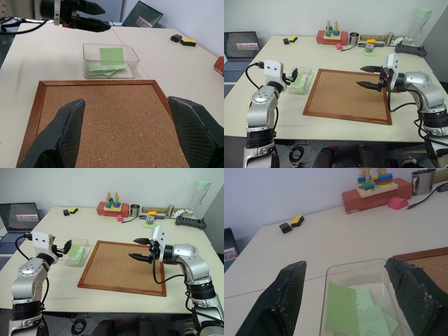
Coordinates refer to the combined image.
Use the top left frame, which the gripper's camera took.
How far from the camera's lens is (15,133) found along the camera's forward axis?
257mm

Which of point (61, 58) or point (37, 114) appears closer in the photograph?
point (37, 114)

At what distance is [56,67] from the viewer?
411mm

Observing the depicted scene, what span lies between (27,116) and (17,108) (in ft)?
0.099

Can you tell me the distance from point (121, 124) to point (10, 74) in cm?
29.4

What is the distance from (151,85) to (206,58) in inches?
15.78

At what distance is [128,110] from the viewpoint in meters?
0.313

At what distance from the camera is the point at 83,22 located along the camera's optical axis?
0.334 m

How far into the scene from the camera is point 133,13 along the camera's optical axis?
1.275 meters

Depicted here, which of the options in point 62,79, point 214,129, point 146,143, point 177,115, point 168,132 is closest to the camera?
point 214,129

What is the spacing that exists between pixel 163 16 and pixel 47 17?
3.227ft

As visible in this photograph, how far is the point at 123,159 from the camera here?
0.230 metres

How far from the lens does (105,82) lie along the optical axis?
1.231ft

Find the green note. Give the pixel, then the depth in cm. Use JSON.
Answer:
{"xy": [111, 55], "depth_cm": 43.4}

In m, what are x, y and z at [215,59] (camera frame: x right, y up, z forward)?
(0.452, 0.109, 0.651)

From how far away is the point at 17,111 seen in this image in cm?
29.0

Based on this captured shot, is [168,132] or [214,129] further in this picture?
[168,132]

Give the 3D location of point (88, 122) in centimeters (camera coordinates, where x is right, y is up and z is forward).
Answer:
(-4.2, -7.0, 27.4)
